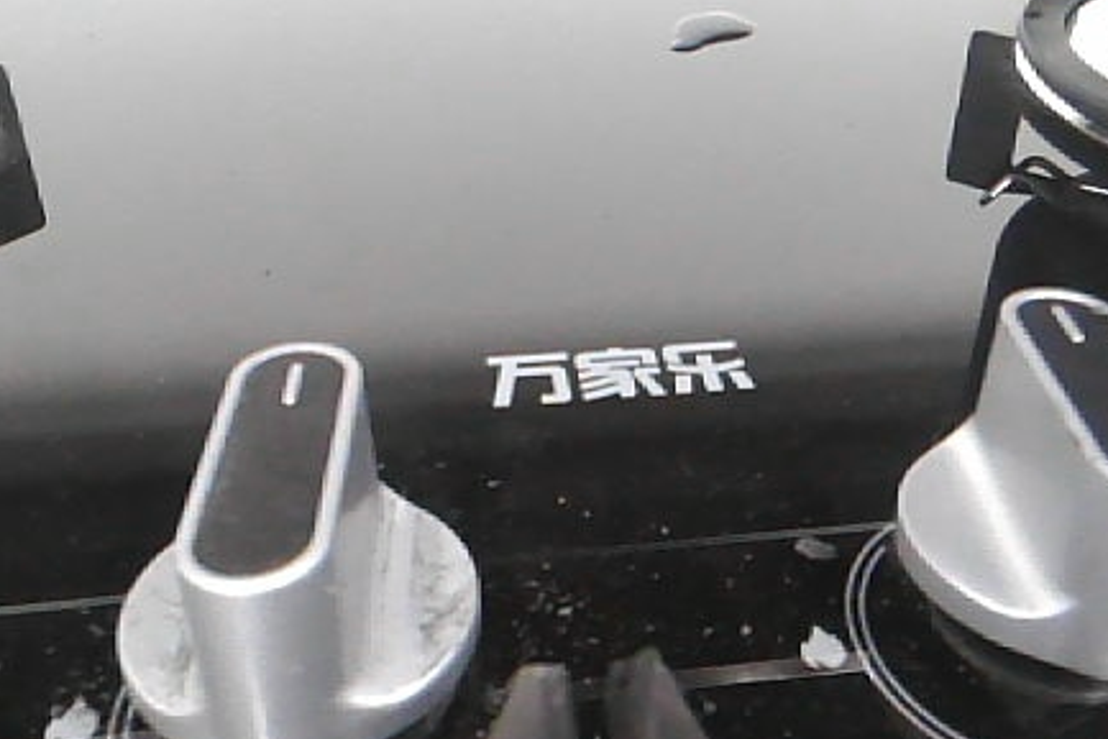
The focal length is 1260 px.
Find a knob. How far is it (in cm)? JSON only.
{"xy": [300, 627], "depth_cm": 13.0}
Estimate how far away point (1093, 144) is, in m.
0.32
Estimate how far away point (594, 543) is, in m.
0.20
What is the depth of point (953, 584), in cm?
15.8
